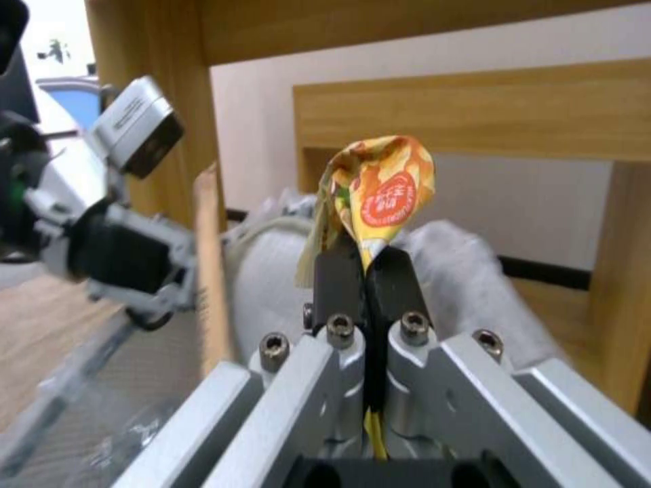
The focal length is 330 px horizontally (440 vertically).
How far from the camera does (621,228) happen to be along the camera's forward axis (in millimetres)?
566

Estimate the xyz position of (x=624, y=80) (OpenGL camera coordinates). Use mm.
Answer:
(358, 150, -391)

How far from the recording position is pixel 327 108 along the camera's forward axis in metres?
0.598

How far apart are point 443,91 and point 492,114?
0.250 feet

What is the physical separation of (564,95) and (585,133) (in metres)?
0.045

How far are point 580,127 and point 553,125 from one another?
0.098 ft

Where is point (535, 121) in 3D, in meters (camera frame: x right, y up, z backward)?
(0.286, 0.129, -0.447)

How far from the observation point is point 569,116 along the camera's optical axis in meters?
0.425

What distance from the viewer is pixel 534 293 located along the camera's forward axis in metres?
0.777

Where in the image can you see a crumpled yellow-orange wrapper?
[383,190]

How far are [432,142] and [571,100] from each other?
0.182m

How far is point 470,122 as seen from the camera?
19.31 inches

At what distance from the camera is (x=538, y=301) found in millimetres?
739

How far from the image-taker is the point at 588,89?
1.347ft

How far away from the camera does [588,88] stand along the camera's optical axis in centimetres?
41.0
